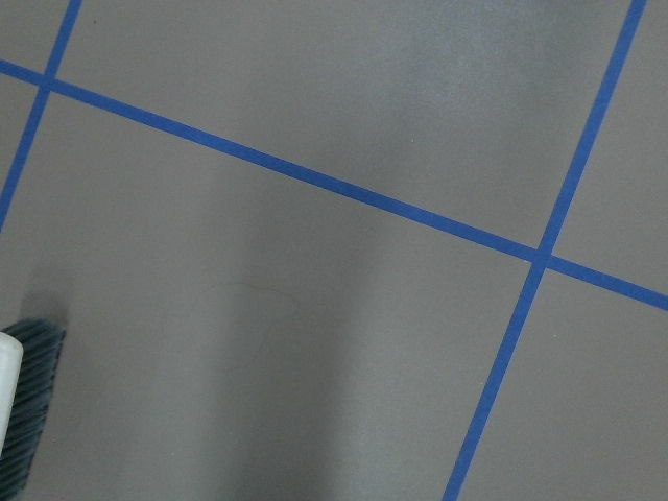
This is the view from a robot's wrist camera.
Question: How far away from the viewer does the spot at (597, 313) sit? [metres] Use a full sentence.
Answer: The scene depth at the spot at (597, 313) is 0.348 m.

Question: Say the depth of the spot at (25, 187). [metres] Use a full sentence.
Answer: Along the camera's viewing axis, the spot at (25, 187) is 0.381 m out.

Question: What's the depth to the brush seen at (29, 403)? [metres] Use a full sentence.
Answer: The brush seen at (29, 403) sits 0.369 m from the camera.

Question: What depth does the camera see the spot at (549, 150) at? [metres] Use a full sentence.
Answer: The spot at (549, 150) lies at roughly 0.350 m from the camera.

Question: Say whether the spot at (287, 106) is located less than 0.7 m from the camera that shot this. (yes/no)
Answer: yes

Question: What's the depth of the spot at (399, 93) in this frame? [metres] Use a full sentence.
Answer: Seen from the camera, the spot at (399, 93) lies at a depth of 0.358 m.

Question: Estimate the true distance between the spot at (549, 150) and the brush seen at (29, 403). [metres] Use a full sentence.
Answer: The vector from the spot at (549, 150) to the brush seen at (29, 403) has a length of 0.434 m.

Question: how far away is the spot at (434, 330) from the camera in this shot
[metres] Use a full sentence.
Answer: The spot at (434, 330) lies at roughly 0.357 m from the camera.

